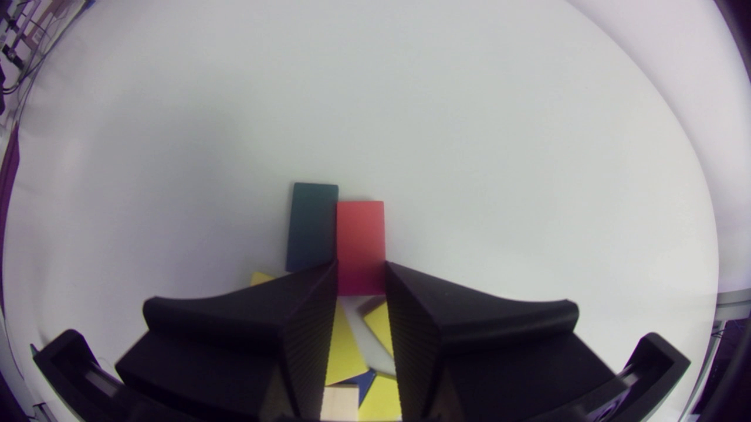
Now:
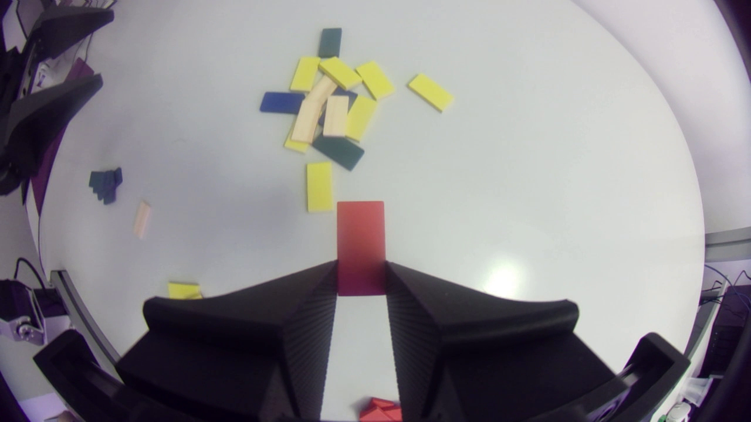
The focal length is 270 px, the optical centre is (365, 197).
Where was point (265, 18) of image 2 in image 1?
[174, 127]
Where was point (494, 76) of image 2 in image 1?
[592, 262]
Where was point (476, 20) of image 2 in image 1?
[569, 131]
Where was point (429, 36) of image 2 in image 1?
[510, 191]
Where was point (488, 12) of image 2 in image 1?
[579, 108]
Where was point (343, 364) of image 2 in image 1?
out of view
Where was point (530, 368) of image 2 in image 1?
on the gripper
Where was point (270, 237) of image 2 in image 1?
out of view
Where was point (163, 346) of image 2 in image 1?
on the gripper
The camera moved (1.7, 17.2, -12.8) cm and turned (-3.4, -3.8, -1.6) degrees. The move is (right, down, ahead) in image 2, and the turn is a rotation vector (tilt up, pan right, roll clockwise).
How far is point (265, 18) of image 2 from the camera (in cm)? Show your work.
Match in image 1: (174, 127)
Lens distortion: too large to triangulate
Depth ≈ 26.7 cm
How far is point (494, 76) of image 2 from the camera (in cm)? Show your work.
Match in image 1: (592, 262)
Lens distortion: too large to triangulate
Depth ≈ 24.7 cm
